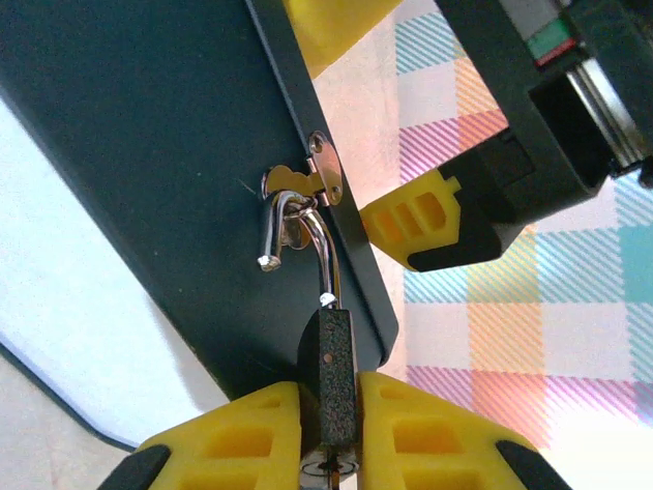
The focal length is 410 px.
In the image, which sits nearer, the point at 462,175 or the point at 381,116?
the point at 462,175

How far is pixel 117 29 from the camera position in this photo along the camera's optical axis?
0.245ft

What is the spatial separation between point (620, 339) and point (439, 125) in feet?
1.141

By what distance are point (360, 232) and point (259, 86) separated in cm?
5.4

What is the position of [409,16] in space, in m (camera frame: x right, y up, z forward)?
(0.127, 0.350, 0.620)

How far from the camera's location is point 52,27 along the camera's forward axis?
0.066m

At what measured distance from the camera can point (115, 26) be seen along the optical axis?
0.244 feet

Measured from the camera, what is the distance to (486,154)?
0.268 feet

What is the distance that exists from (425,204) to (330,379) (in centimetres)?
5.1

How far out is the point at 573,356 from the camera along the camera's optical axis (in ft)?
1.572

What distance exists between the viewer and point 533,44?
6.8cm

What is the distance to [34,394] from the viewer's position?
0.163 m

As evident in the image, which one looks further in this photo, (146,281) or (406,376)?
(406,376)

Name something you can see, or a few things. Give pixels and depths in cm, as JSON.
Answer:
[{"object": "small dark squarish padlock", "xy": [329, 363], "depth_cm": 8.0}, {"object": "gold-coloured hasp", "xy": [324, 170], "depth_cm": 11.7}]

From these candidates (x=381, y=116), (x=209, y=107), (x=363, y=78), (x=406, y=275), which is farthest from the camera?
(x=406, y=275)

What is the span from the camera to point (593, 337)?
1.547 feet

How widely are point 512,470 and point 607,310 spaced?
511 millimetres

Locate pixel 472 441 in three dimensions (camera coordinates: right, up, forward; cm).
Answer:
(2.3, -3.1, 6.3)
